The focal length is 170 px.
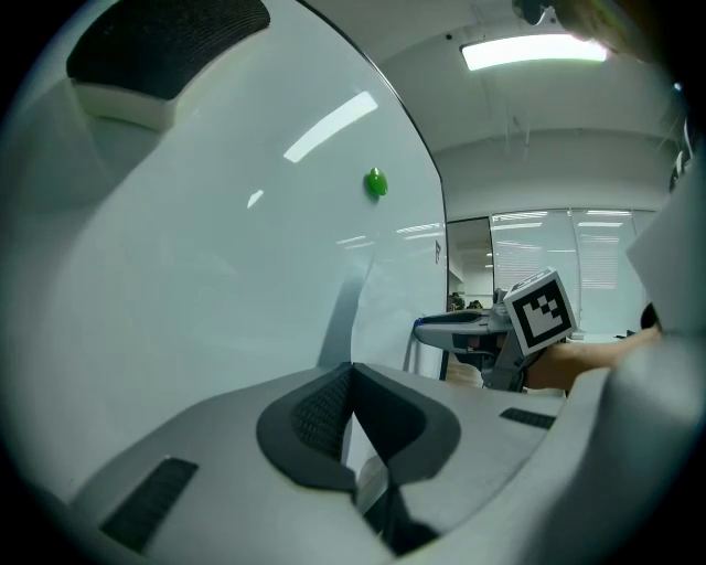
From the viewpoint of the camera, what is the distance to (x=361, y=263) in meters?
0.139

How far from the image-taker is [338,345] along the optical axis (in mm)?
119

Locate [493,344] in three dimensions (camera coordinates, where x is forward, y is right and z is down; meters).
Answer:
(0.156, 0.165, 0.073)

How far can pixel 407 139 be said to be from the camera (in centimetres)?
25.4

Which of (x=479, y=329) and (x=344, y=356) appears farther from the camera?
(x=479, y=329)

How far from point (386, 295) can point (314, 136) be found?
0.156m

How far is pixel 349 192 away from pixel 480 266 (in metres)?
3.305

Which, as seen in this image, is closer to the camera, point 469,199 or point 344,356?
point 344,356

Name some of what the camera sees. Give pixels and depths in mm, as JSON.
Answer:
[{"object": "paper", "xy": [386, 299], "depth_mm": 174}]

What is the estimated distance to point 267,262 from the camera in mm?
79

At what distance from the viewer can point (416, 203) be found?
0.849 ft

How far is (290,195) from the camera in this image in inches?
3.44

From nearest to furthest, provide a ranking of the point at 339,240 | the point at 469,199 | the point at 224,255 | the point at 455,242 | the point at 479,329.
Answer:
1. the point at 224,255
2. the point at 339,240
3. the point at 479,329
4. the point at 469,199
5. the point at 455,242

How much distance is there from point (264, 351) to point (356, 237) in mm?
105

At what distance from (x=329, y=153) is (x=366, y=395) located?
0.169 metres

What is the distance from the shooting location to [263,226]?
0.251 feet

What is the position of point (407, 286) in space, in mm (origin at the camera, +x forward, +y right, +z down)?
(221, 73, 5)

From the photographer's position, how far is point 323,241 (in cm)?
10.8
